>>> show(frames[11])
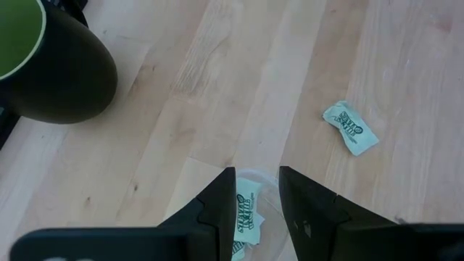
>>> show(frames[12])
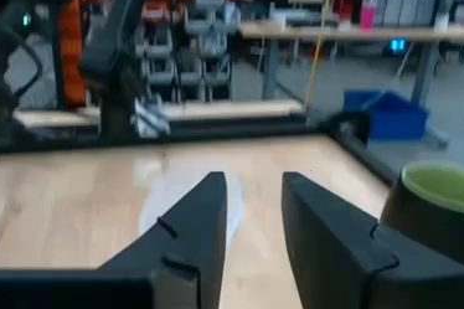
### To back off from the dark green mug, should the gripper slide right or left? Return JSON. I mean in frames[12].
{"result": "left"}

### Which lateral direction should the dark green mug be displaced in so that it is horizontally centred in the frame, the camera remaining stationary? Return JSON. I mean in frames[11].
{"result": "right"}

